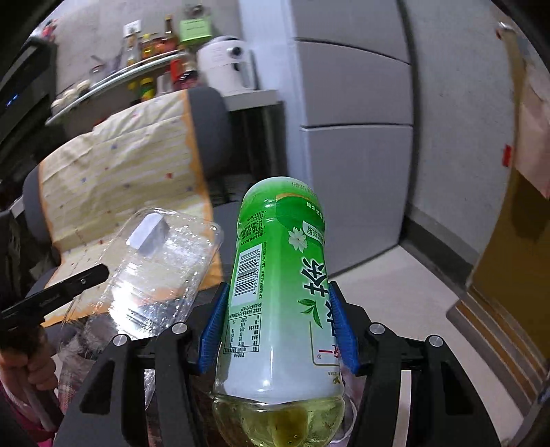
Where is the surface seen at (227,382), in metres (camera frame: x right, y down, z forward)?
(-0.021, 0.062, 0.071)

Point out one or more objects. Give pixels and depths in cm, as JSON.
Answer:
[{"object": "green tea bottle", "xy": [282, 275], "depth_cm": 9.9}, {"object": "white appliance", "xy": [225, 65], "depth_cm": 60.6}]

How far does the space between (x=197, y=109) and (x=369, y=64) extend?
1.795ft

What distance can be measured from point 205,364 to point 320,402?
4.7 cm

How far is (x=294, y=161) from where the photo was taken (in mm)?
690

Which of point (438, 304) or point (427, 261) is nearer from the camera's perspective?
point (438, 304)

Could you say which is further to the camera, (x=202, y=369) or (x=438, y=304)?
(x=438, y=304)

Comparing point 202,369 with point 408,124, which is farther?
point 408,124

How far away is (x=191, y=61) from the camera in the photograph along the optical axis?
56.4 cm

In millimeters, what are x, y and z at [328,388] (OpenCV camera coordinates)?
(20, 61, 67)

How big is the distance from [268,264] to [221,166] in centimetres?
50.9

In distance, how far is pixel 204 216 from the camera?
513 mm

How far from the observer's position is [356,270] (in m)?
0.903

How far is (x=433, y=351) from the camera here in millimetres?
55

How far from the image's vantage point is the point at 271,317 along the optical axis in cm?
8.5

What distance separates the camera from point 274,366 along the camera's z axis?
7.0cm

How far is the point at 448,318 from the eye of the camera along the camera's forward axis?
58.5 cm

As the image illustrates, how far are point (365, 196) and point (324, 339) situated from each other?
73.4 cm
